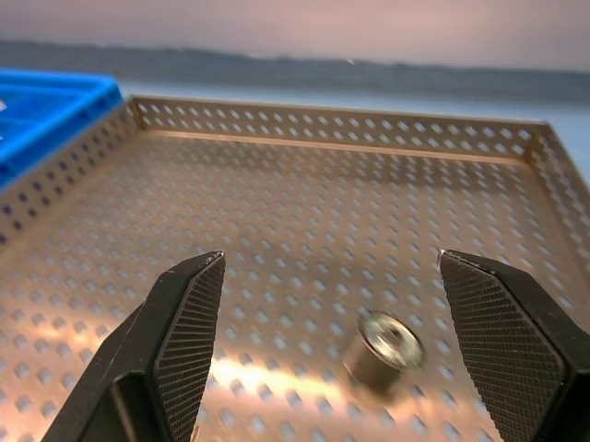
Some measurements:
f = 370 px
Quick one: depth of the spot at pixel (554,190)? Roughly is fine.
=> 31 cm
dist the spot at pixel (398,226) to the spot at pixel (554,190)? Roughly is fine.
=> 14 cm
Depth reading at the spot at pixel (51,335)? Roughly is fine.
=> 22 cm
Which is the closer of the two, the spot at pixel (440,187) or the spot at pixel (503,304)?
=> The spot at pixel (503,304)
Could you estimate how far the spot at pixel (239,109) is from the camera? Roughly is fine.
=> 37 cm
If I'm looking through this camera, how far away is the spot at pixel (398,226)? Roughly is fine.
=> 28 cm
